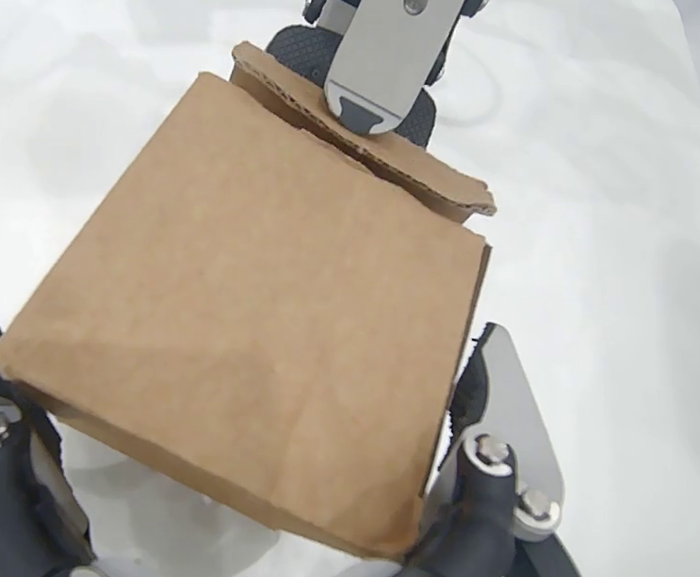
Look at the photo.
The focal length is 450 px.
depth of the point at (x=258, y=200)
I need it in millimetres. I'd estimate 104 millimetres.
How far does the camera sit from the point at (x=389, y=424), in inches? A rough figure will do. Roughly 4 inches.
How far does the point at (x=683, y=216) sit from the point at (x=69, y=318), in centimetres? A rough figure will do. Roughly 38 centimetres in a straight line.
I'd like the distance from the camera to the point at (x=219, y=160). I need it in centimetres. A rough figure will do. Looks like 10 centimetres.
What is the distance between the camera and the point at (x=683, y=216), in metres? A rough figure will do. It's roughly 0.34 metres from the lens.
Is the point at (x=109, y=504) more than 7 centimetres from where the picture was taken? Yes.
